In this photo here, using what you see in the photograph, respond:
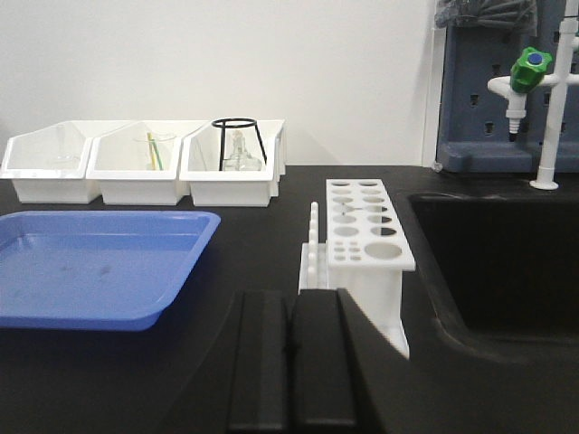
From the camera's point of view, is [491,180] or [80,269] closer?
[80,269]

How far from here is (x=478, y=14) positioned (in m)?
0.783

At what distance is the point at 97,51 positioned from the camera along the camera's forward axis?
0.972 metres

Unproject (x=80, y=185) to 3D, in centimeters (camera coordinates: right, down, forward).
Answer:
(-36.1, -3.2, 77.8)

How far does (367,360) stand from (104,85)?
3.430 feet

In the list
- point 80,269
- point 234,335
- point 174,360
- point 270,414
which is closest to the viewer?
point 270,414

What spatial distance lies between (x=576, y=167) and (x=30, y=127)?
1.161m

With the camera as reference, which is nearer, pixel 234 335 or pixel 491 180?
pixel 234 335

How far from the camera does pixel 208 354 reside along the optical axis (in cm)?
9.1

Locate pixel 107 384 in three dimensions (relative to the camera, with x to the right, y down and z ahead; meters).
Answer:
(-0.150, 0.150, 0.374)

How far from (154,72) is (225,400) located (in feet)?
3.258

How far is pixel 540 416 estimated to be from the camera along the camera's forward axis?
1.082 feet

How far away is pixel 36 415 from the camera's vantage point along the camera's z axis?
345 millimetres

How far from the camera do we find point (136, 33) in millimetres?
950

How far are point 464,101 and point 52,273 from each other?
783 millimetres

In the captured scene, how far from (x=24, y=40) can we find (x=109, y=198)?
0.482m

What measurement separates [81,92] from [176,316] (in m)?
0.742

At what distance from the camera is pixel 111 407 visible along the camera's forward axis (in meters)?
0.351

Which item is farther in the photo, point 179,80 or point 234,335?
point 179,80

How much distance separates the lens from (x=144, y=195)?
771 millimetres

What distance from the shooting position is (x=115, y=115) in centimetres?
101.5

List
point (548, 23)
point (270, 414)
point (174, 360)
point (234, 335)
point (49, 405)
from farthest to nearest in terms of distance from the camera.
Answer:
point (548, 23), point (174, 360), point (49, 405), point (234, 335), point (270, 414)

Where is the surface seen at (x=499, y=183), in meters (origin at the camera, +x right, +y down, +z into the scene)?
(0.390, -0.037, 0.829)
